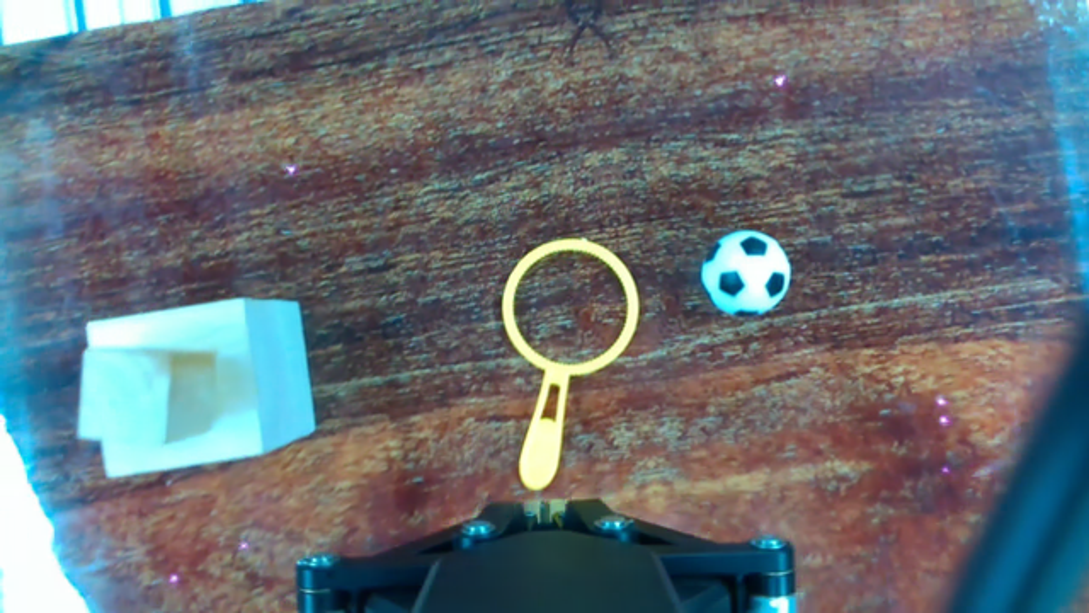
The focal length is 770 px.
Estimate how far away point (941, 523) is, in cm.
32.7
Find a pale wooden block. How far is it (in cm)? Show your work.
Pixel: (240, 406)
Endpoints: (190, 307), (212, 460)
Apparent size = sqrt((212 - 190)^2 + (460 - 307)^2) = 155 px
True size ≈ 5.5 cm
Depth = focal length * true size / apparent size = 770 * 5.5 / 155 = 27.3 cm
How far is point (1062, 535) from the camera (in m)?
0.33
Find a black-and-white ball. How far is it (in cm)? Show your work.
Pixel: (746, 264)
Endpoints: (707, 254), (785, 293)
Apparent size = sqrt((785 - 707)^2 + (293 - 254)^2) = 87 px
True size ≈ 3.4 cm
Depth = focal length * true size / apparent size = 770 * 3.4 / 87 = 30.1 cm
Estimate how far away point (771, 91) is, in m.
0.33
